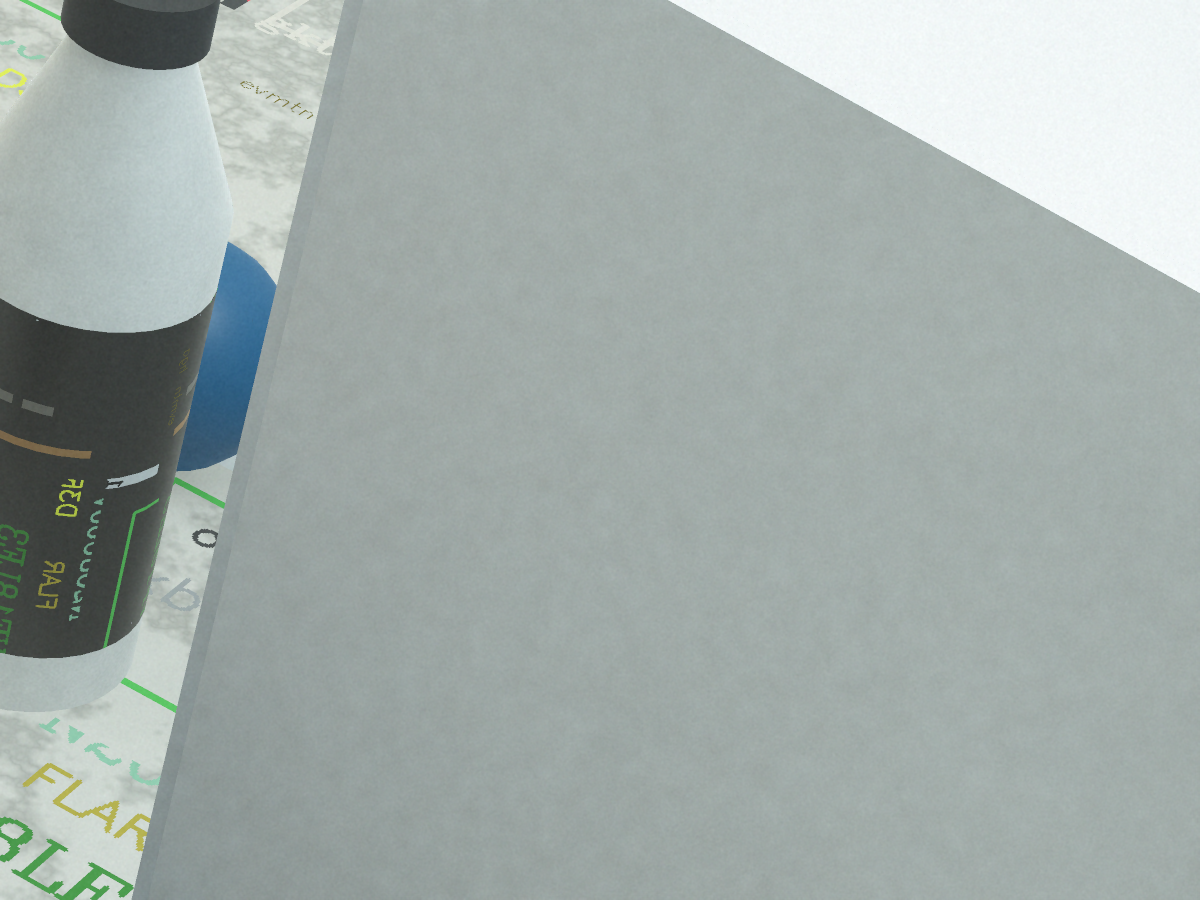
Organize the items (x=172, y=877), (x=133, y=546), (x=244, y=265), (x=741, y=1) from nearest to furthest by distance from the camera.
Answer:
(x=741, y=1) → (x=172, y=877) → (x=133, y=546) → (x=244, y=265)

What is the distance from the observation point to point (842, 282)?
0.468 meters

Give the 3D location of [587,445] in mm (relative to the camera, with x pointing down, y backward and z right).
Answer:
(-1, -501, -2)

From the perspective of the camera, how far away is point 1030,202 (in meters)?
0.449

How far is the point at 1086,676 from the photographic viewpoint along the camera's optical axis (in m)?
0.469

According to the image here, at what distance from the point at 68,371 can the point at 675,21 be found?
321 millimetres

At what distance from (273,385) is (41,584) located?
0.279 meters

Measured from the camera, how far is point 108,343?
0.763m

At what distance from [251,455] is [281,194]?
1.574 ft

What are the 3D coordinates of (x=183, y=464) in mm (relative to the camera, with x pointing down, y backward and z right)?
(3, -881, -96)

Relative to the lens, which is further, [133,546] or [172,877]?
[133,546]

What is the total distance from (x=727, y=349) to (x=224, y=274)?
40.4cm

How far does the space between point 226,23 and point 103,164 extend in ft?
1.122

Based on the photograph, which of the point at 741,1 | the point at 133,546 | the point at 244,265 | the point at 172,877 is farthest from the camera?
the point at 244,265

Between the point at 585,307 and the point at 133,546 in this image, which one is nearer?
the point at 585,307

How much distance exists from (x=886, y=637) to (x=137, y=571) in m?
0.353

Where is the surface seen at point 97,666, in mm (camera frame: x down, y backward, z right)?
(46, -818, -108)

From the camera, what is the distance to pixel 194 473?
902 mm

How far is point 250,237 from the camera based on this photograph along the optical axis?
99.3 centimetres

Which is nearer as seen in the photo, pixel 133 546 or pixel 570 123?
pixel 570 123

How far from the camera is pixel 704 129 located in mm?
472

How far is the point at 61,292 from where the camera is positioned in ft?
2.480

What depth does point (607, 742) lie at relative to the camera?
1.697 ft
